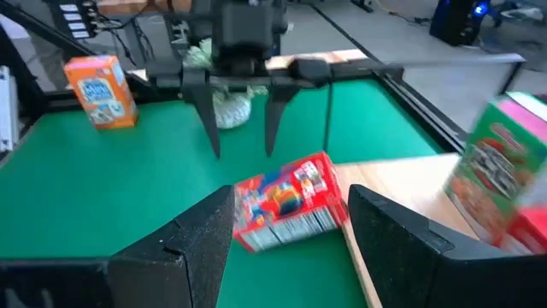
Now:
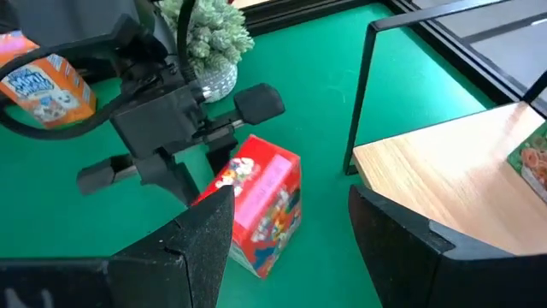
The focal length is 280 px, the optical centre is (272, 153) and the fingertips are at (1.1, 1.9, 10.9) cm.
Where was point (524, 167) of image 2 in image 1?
[452, 192]
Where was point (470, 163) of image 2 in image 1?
[417, 191]
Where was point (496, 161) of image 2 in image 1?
[437, 191]
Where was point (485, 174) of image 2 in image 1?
[426, 198]
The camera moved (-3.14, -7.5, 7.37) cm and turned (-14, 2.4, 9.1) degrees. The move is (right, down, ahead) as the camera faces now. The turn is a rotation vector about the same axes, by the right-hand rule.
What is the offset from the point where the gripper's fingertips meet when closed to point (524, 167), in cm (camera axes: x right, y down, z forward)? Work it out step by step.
In image 1: (452, 192)
Lens distortion: small
Without the rotation = (452, 192) rotated by (14, -2.4, -9.1) degrees = (436, 96)
Disparity in x = 436 - 524 = -88 px
Pixels from centre = 436 - 272 = 164 px
Depth = (focal length * move right - pixels from centre * move ahead) / disparity = (280 * (-3.14) - 164 * 7.37) / (-88) = (-879.2 - 1208.68) / (-88) = -2087.88 / (-88) = 23.7 cm
Right of the camera: about 21.6 cm
Down from the camera: about 1.2 cm
Offset = (right, down, depth) - fingertips = (21.6, 1.2, 23.7) - (1.1, 1.9, 10.9) = (20.5, -0.7, 12.8) cm
Between the fingers? no
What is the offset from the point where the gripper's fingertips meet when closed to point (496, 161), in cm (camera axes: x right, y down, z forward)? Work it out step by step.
In image 1: (437, 191)
Lens distortion: small
Without the rotation = (437, 191) rotated by (14, -2.4, -9.1) degrees = (421, 97)
Disparity in x = 421 - 496 = -75 px
Pixels from centre = 421 - 272 = 149 px
Depth = (focal length * move right - pixels from centre * move ahead) / disparity = (280 * (-3.14) - 149 * 7.37) / (-75) = (-879.2 - 1098.13) / (-75) = -1977.33 / (-75) = 26.4 cm
Right of the camera: about 21.4 cm
Down from the camera: about 0.7 cm
Offset = (right, down, depth) - fingertips = (21.4, 0.7, 26.4) - (1.1, 1.9, 10.9) = (20.3, -1.2, 15.5) cm
Between the fingers? no
